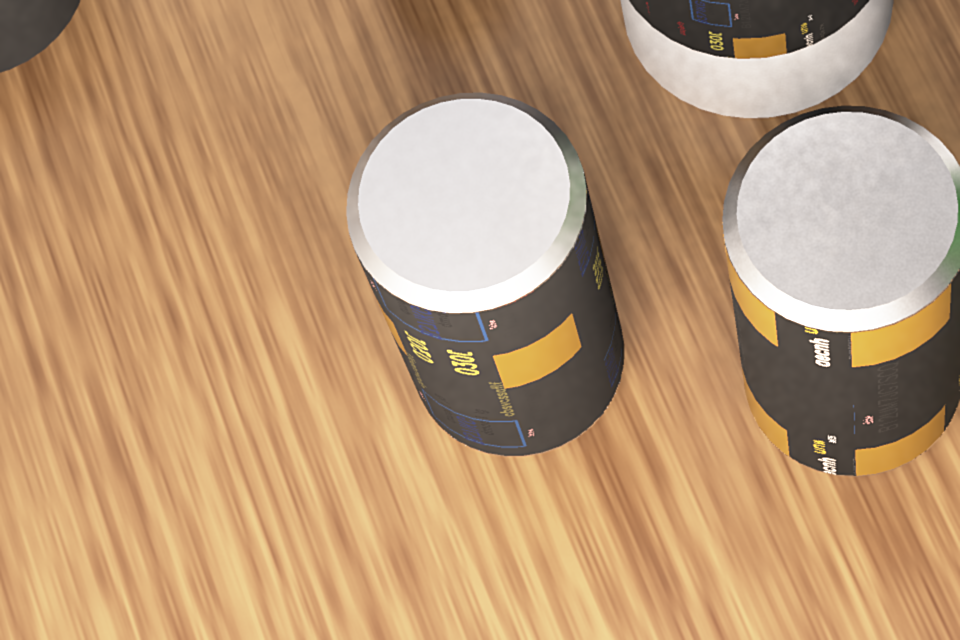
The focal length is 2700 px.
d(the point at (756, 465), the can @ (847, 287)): 12.6 cm.
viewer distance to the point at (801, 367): 73.6 cm.
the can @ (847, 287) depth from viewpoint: 70.4 cm.
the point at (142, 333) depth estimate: 86.4 cm.
